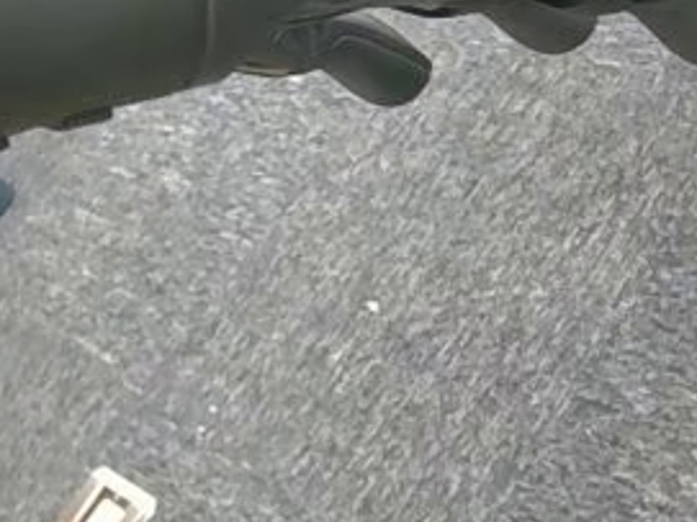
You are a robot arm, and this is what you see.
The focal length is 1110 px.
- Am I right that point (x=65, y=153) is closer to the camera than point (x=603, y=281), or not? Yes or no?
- no
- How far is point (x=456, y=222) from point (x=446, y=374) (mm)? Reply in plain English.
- About 159 mm apart.
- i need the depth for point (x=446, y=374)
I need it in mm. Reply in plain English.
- Maybe 865 mm.
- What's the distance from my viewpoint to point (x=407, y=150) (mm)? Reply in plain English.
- It's roughly 1078 mm from the lens.
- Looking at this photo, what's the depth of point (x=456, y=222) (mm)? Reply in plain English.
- Approximately 966 mm.
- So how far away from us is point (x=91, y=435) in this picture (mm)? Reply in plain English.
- 1110 mm or so.
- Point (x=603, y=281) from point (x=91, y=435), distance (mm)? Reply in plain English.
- Estimated: 542 mm.
